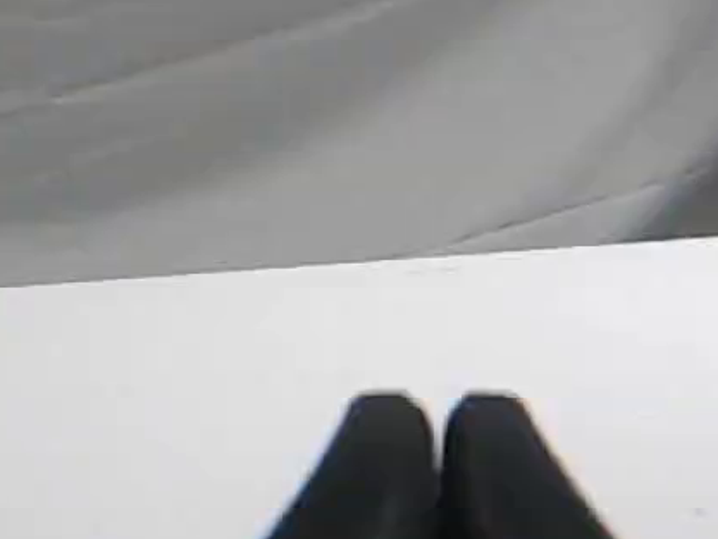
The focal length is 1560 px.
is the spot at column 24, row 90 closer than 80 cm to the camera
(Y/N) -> N
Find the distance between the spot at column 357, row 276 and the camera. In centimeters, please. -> ~67.0 cm
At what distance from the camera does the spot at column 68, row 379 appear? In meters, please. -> ~0.603 m
